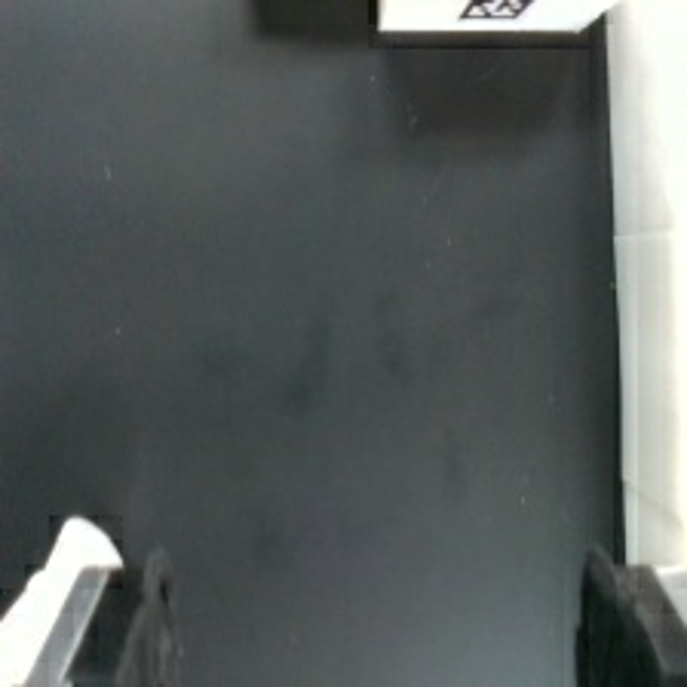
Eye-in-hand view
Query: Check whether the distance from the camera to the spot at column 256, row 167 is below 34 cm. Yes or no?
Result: Yes
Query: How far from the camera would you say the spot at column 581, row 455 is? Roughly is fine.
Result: Approximately 18 cm
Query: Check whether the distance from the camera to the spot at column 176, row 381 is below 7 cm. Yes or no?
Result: No
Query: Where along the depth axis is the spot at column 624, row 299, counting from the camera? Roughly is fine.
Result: Approximately 17 cm
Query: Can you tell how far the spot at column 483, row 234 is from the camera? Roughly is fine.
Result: Approximately 17 cm
